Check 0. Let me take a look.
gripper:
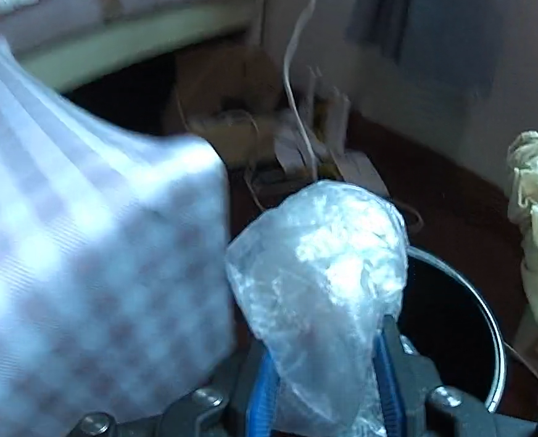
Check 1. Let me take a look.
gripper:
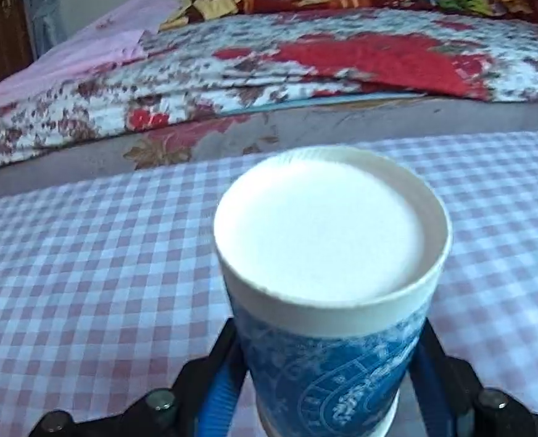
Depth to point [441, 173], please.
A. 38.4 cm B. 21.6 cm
A. 38.4 cm
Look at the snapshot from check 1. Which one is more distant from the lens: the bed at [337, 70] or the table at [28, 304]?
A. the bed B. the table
A. the bed
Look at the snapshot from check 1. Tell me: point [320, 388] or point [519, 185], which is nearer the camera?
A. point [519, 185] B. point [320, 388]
B. point [320, 388]
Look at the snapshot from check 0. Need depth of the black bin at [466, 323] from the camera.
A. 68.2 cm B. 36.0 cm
B. 36.0 cm
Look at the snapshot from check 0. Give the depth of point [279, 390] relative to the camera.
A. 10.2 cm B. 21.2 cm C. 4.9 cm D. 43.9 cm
A. 10.2 cm
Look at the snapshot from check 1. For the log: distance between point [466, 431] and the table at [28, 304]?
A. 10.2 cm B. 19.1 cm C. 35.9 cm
C. 35.9 cm
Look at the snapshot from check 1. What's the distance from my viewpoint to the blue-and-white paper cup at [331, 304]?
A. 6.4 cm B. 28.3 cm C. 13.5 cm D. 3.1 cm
A. 6.4 cm
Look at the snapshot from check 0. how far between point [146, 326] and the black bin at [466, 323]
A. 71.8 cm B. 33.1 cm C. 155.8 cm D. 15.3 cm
B. 33.1 cm
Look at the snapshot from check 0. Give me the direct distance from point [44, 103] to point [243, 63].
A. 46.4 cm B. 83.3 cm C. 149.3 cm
B. 83.3 cm
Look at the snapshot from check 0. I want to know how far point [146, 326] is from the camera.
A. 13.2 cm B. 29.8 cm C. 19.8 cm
C. 19.8 cm
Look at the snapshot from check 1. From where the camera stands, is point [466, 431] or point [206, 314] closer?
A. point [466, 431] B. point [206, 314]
A. point [466, 431]
